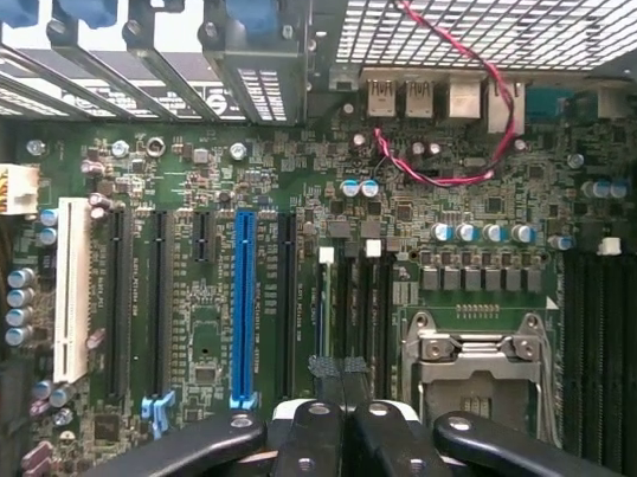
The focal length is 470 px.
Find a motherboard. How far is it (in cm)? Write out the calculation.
Position in the image: (236, 255)
Opposite edges: (14, 296), (565, 262)
Size in the image = √((565 − 14)² + (296 − 262)²) = 552 px
Actual size ≈ 27.1 cm
Distance from the camera = focal length × actual size / size in the image = 470 × 27.1 / 552 = 23.1 cm
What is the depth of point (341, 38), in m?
0.170
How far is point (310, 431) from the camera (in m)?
0.089
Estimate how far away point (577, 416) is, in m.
0.231
